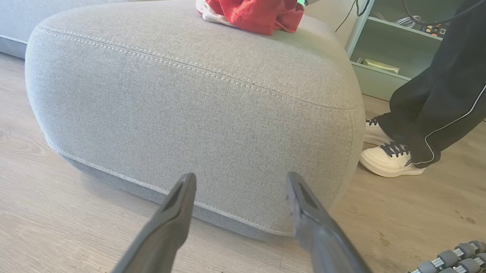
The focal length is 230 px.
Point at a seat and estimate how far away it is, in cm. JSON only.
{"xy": [193, 112], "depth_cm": 30.7}
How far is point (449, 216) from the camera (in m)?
0.697
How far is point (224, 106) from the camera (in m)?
0.295
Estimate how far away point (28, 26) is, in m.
0.769
